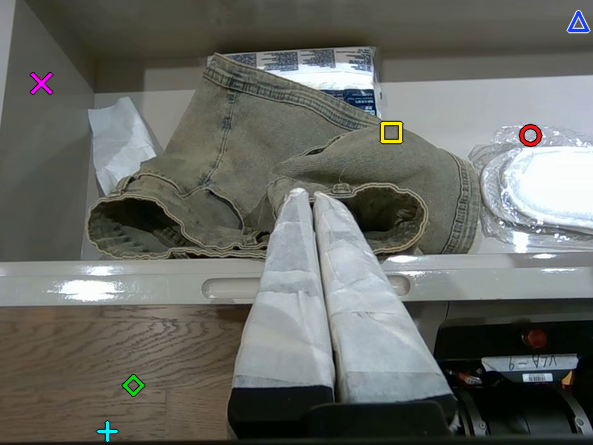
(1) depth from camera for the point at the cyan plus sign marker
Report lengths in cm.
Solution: Approx. 79.0 cm.
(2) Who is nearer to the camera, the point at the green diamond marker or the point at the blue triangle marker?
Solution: The point at the blue triangle marker.
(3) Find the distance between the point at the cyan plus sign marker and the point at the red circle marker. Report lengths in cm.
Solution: Approx. 88.0 cm.
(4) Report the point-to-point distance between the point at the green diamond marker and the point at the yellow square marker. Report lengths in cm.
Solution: Approx. 72.2 cm.
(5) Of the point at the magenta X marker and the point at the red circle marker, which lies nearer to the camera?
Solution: The point at the magenta X marker.
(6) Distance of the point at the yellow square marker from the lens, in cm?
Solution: Approx. 39.5 cm.
